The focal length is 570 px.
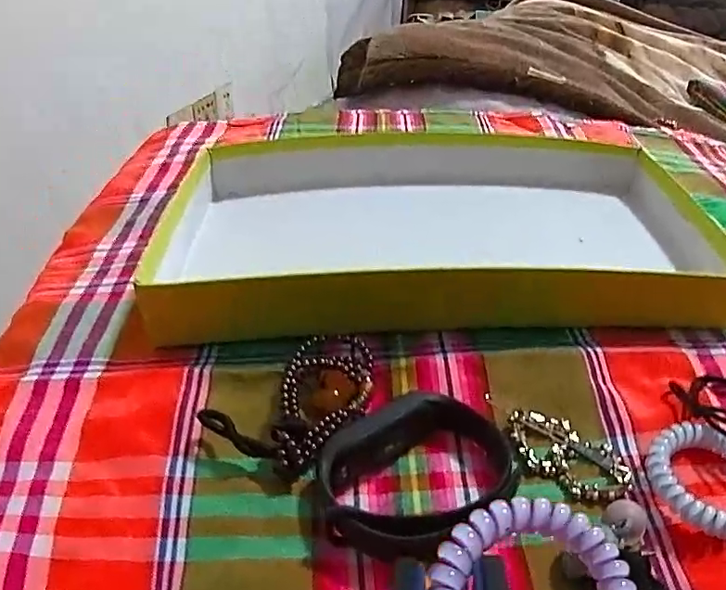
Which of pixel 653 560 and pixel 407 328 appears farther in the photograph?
pixel 407 328

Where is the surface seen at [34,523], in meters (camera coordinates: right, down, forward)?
(-0.122, 0.073, 0.169)

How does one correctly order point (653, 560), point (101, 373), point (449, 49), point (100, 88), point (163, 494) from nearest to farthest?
point (653, 560)
point (163, 494)
point (101, 373)
point (449, 49)
point (100, 88)

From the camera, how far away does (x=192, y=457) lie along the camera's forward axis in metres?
0.19

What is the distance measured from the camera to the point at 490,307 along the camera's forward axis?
234 millimetres

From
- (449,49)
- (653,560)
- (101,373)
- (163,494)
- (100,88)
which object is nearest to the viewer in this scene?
(653,560)

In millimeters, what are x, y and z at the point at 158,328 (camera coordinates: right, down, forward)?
(-88, 11, 234)

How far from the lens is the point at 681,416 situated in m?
0.20

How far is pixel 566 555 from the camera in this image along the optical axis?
5.99 inches

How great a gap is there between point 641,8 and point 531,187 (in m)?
2.16

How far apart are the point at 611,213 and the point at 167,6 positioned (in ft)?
3.54

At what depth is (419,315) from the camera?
0.775 feet

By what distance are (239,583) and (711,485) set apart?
0.559 ft

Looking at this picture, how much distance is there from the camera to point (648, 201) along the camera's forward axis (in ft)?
1.07

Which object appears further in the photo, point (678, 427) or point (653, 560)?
point (678, 427)

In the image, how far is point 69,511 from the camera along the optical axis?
0.571ft

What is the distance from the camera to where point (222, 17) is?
1.23 meters

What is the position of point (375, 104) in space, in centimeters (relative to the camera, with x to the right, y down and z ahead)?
(0.8, -20.3, 58.2)

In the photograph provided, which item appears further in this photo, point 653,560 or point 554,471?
point 554,471

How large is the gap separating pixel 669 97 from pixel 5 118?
39.35 inches

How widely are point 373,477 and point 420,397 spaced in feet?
0.10

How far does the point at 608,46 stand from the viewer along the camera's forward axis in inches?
33.05

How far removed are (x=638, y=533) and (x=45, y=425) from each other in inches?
8.96
